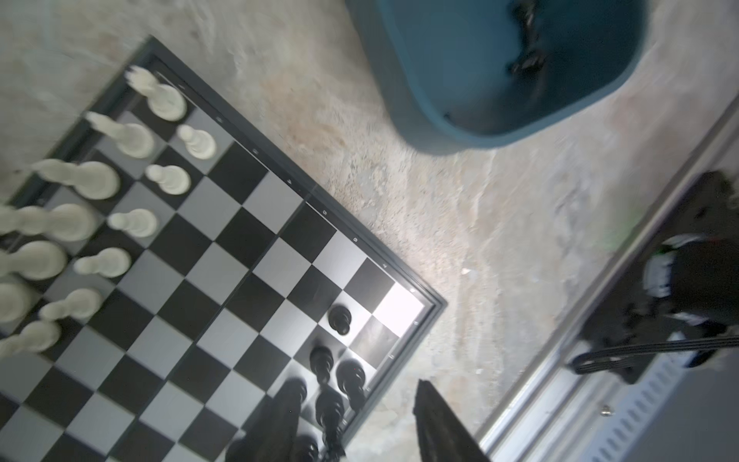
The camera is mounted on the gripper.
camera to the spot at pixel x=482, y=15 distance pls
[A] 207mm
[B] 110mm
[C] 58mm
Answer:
[A] 207mm
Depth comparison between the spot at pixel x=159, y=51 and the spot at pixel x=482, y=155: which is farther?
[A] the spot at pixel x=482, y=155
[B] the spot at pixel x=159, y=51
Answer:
[A] the spot at pixel x=482, y=155
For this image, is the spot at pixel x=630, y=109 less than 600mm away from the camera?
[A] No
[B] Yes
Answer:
[B] Yes
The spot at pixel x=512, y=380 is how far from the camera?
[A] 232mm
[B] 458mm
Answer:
[A] 232mm
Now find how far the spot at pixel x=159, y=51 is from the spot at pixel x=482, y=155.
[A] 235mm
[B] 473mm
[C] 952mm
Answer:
[A] 235mm
